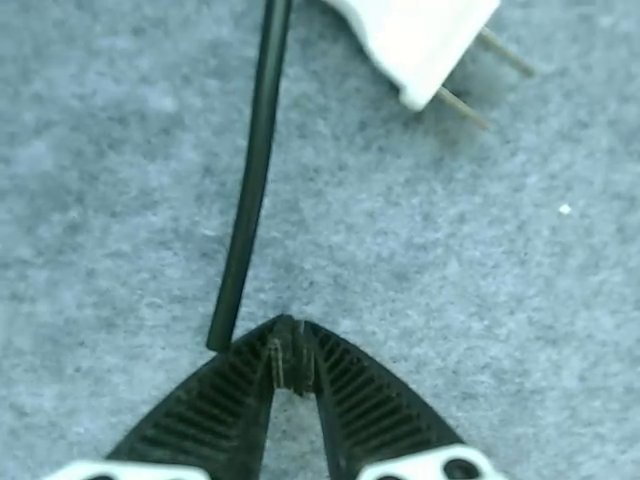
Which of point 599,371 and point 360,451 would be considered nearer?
point 360,451

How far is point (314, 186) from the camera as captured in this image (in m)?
0.10

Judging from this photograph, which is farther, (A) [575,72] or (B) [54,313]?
(B) [54,313]

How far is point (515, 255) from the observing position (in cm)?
11.1

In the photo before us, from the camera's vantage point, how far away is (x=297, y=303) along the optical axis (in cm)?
11.6

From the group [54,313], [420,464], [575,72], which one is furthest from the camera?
[54,313]

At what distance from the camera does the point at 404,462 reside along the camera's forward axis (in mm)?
73

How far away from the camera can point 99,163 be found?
0.10 metres

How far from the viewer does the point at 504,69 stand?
0.10 meters

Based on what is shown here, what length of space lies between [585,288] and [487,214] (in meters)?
0.03

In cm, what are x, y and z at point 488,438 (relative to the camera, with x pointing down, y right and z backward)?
(5.8, 4.6, -13.2)

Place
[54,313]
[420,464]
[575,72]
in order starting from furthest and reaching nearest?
[54,313], [575,72], [420,464]

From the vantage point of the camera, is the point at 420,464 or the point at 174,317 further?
the point at 174,317

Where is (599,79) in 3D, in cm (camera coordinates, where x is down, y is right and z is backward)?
(-3.4, 5.7, -9.5)

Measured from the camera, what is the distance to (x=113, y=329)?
0.389ft

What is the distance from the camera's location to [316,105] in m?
0.10

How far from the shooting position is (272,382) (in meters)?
0.11

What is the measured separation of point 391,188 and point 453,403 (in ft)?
0.22

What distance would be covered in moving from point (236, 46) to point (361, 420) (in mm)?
78

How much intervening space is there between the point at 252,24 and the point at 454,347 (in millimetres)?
92

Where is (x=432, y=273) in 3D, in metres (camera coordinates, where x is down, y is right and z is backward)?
(0.008, 0.025, -0.113)

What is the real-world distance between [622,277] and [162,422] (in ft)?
0.37

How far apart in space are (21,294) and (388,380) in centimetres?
9.4
